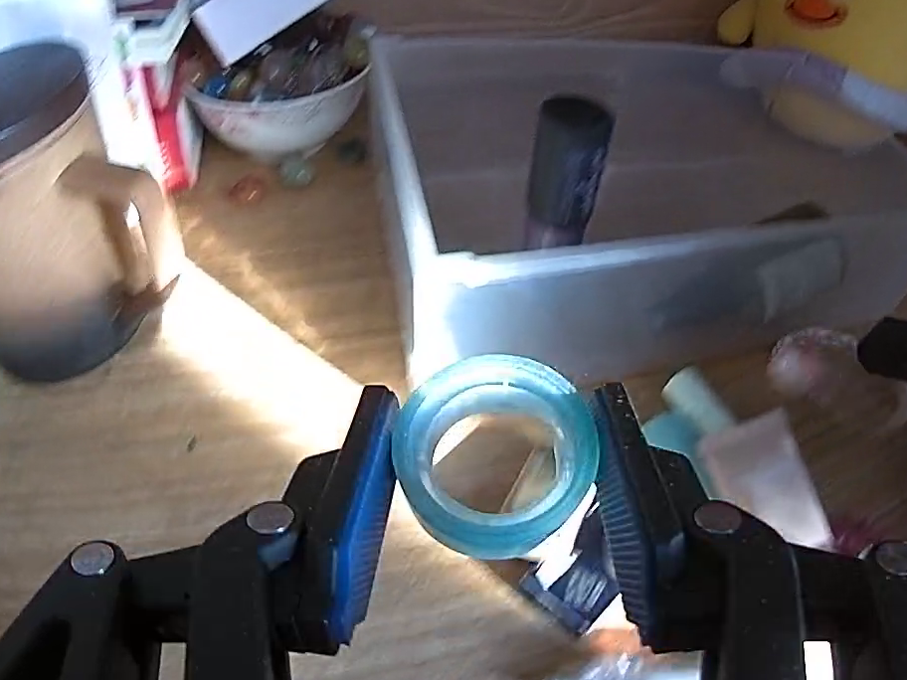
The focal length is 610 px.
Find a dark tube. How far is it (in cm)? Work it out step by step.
Location: (563, 173)
Edge pixels: (529, 167), (601, 180)
Span in pixels = sqrt((601 - 529)**2 + (180 - 167)**2) = 73 px
Physical span ~ 2.5 cm
Depth = focal length * physical span / span in pixels = 610 * 2.5 / 73 = 20.9 cm
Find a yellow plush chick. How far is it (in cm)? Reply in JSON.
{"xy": [843, 25], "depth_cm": 33.0}
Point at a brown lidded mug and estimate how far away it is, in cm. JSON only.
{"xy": [19, 202], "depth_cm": 14.9}
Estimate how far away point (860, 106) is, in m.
0.32
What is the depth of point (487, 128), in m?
0.32
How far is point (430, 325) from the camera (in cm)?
17.7
